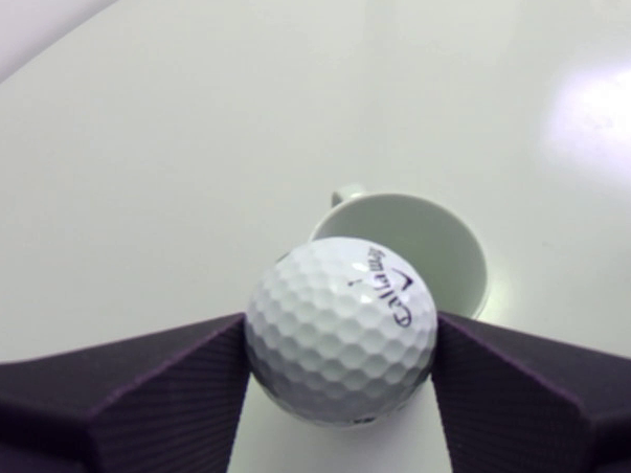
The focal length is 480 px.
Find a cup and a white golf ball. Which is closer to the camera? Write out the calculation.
Cup: at (397, 220), depth ≈ 23.1 cm
White golf ball: at (341, 312), depth ≈ 11.0 cm
Compare the depths: 11.0 < 23.1
Answer: white golf ball
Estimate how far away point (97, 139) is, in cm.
39.2
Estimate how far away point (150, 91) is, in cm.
43.7
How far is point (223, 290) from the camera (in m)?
0.302
